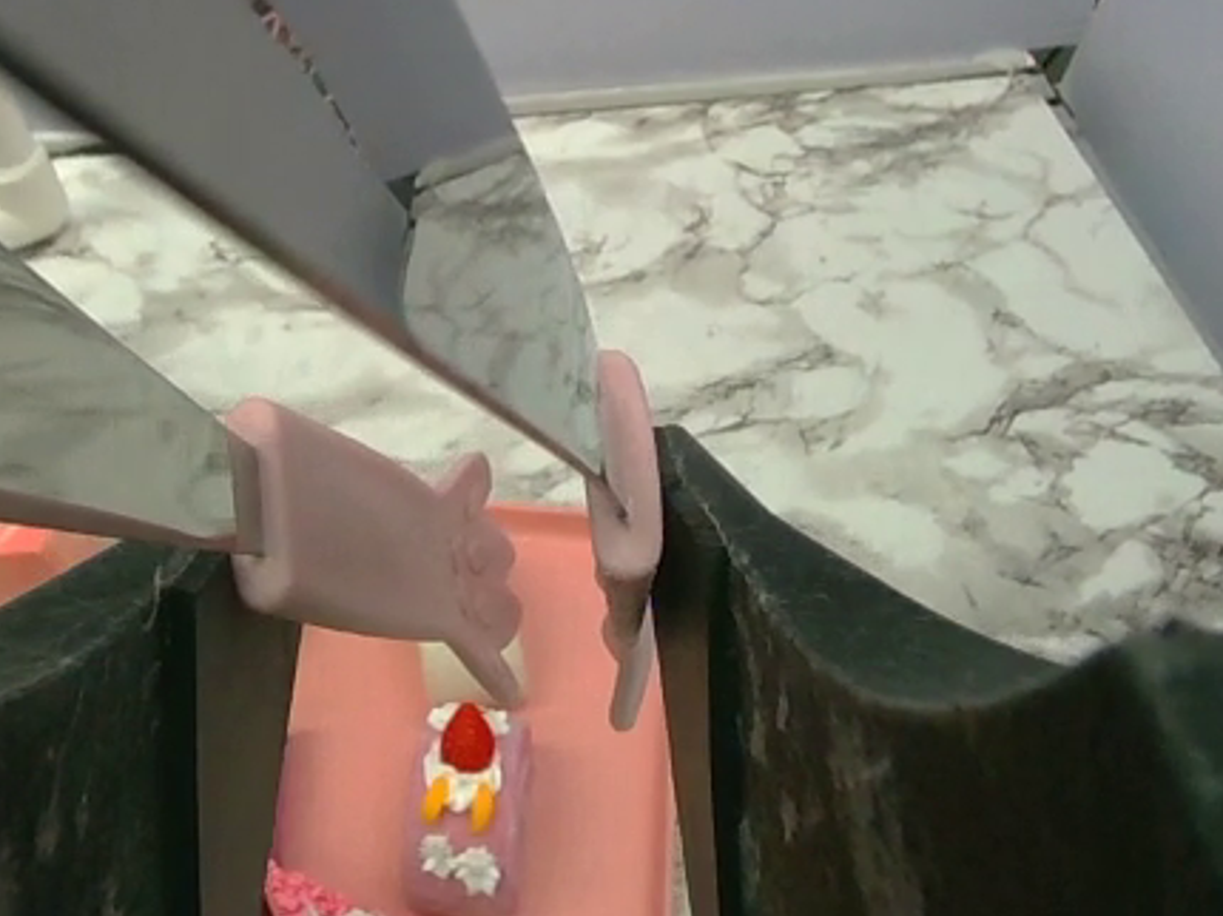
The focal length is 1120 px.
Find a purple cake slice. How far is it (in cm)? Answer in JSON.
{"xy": [470, 783], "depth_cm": 33.6}
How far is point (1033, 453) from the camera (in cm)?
47.0
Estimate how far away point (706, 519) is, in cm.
10.7
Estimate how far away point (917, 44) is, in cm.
65.7
